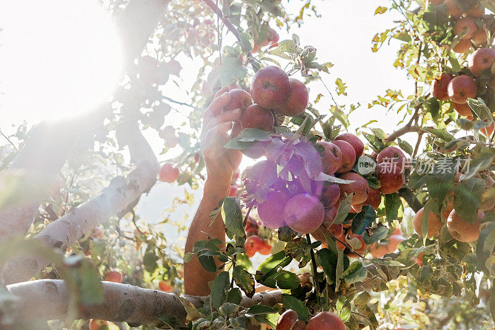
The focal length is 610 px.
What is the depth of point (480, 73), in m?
1.42
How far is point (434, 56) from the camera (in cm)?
152.3
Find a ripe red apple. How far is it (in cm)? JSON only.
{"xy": [270, 87], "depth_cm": 107.6}
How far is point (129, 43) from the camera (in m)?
1.26
